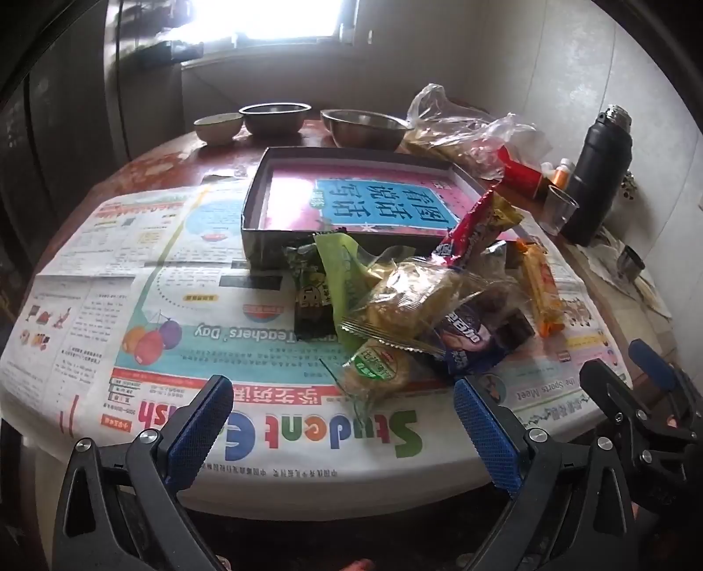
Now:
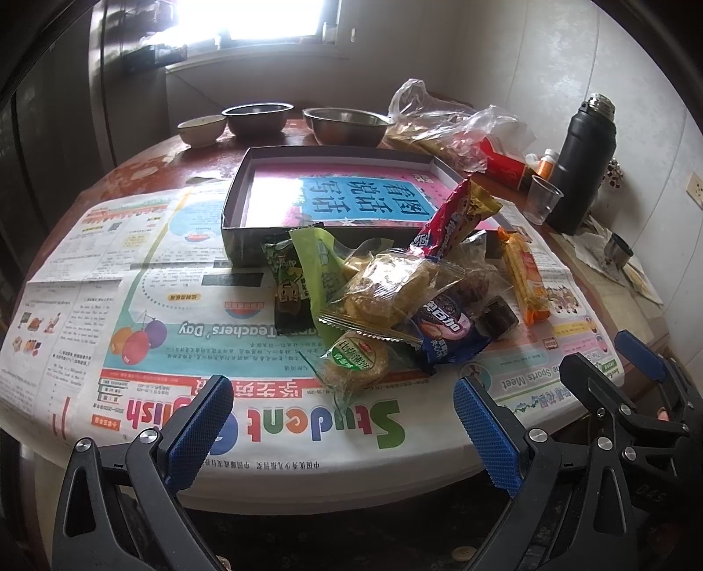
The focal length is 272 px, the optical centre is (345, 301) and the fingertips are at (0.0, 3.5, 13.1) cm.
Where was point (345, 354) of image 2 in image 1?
[368, 363]
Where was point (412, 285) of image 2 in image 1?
[436, 296]
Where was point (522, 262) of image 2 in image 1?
[540, 274]
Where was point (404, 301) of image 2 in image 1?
[427, 312]
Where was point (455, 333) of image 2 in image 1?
[475, 344]
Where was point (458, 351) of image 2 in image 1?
[477, 362]
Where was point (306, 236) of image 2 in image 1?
[329, 241]
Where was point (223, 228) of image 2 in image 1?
[243, 229]
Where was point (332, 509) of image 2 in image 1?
[345, 516]
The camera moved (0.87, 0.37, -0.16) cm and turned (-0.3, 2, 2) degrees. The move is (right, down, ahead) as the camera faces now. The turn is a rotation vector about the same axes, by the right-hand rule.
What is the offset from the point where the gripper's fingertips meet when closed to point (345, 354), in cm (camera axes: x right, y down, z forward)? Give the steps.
Match in image 1: (368, 363)
Lens distortion: small
Corrected for the turn = (368, 363) rotated by (0.3, -2, -2) degrees = (361, 361)
Disparity in x = 361 - 345 = 16 px
Pixels from centre = 361 - 345 = 16 px
Depth = (focal length * move right - pixels from centre * move ahead) / disparity = (272 * 0.87 - 16 * (-0.16)) / 16 = (236.64 - (-2.56)) / 16 = 239.2 / 16 = 14.9 cm
Right of the camera = (x - centre x) * depth / focal length = (345 - 345) * 14.9 / 272 = 0.0 cm
Down from the camera = (y - centre y) * depth / focal length = (354 - 301) * 14.9 / 272 = 2.9 cm
Offset = (right, down, depth) - fingertips = (0.0, 2.9, 14.9) - (0.0, 3.5, 13.1) = (0.0, -0.6, 1.8) cm
Between the fingers? no
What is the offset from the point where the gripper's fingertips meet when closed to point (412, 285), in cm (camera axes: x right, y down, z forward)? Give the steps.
Match in image 1: (436, 296)
Lens distortion: too large to triangulate
Depth ≈ 15.4 cm
Right of the camera = (x - centre x) * depth / focal length = (412 - 345) * 15.4 / 272 = 3.8 cm
Down from the camera = (y - centre y) * depth / focal length = (285 - 301) * 15.4 / 272 = -0.9 cm
Offset = (right, down, depth) - fingertips = (3.8, -0.9, 15.4) - (0.0, 3.5, 13.1) = (3.8, -4.4, 2.3) cm
Between the fingers? no
